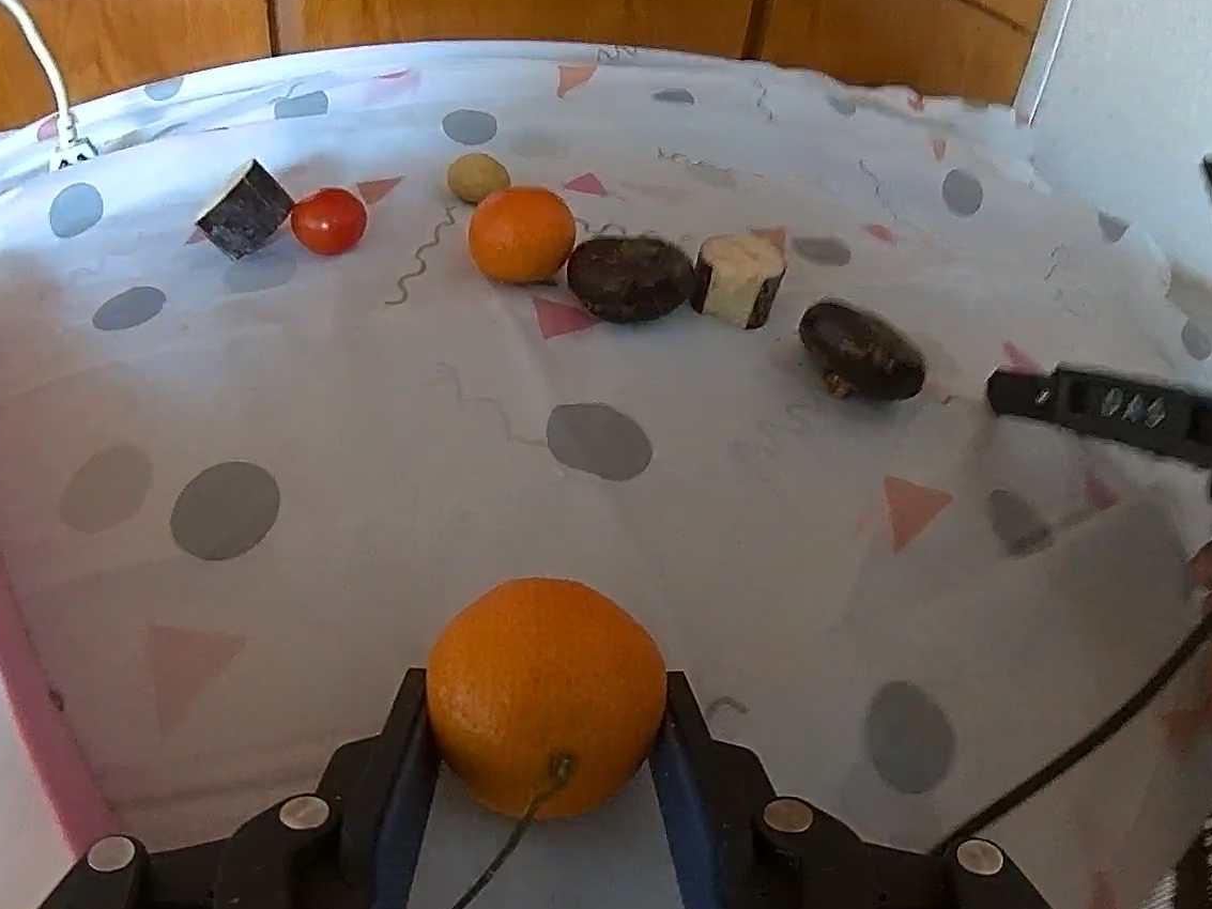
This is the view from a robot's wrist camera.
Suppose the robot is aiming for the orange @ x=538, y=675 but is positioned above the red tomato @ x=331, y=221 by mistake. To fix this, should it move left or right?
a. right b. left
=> a
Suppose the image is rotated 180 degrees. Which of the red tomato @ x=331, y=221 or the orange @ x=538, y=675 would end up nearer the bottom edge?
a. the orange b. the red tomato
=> b
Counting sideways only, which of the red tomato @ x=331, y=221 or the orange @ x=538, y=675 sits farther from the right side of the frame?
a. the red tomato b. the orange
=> a
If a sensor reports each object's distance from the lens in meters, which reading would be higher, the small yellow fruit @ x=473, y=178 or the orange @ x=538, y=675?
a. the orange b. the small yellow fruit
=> b
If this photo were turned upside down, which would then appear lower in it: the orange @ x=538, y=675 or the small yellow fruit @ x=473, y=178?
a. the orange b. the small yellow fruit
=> b
